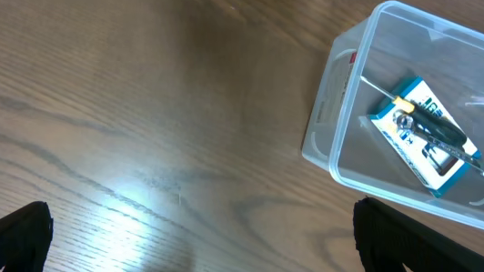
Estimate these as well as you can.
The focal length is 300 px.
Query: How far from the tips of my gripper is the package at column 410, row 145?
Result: 0.356m
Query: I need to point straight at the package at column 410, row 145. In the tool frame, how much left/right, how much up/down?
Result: right: 0.241m; down: 0.124m
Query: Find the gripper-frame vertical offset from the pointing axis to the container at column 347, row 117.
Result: down: 0.059m
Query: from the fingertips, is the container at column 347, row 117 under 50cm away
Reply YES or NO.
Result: YES
